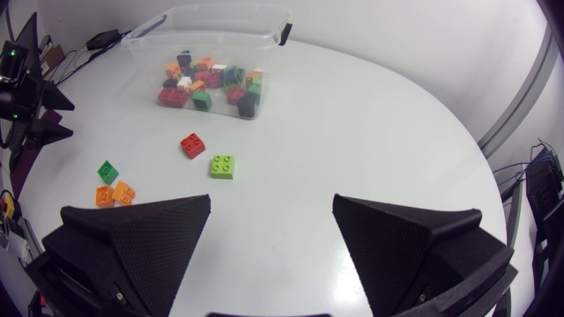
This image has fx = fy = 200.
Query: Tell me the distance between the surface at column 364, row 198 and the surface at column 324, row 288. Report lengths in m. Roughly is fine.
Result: 0.15
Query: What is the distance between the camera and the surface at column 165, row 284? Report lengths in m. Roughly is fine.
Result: 0.05
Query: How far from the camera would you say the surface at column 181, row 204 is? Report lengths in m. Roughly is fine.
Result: 0.07
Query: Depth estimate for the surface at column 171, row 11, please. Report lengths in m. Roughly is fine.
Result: 0.33
